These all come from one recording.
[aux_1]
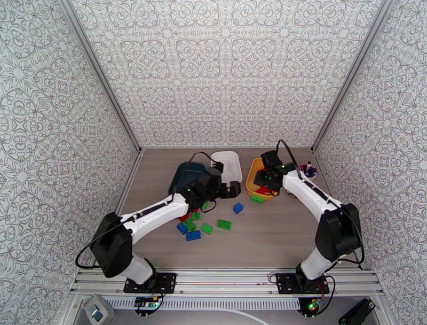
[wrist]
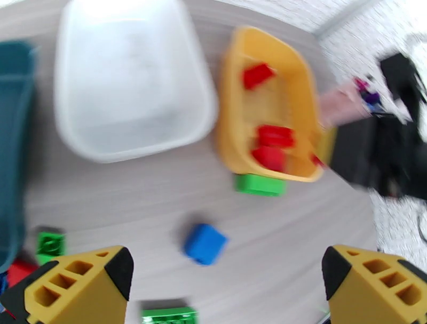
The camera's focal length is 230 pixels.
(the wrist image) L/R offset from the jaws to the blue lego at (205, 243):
0.017 meters to the left
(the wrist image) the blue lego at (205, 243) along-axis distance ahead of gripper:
0.105 meters
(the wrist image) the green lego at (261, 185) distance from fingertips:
0.202 meters
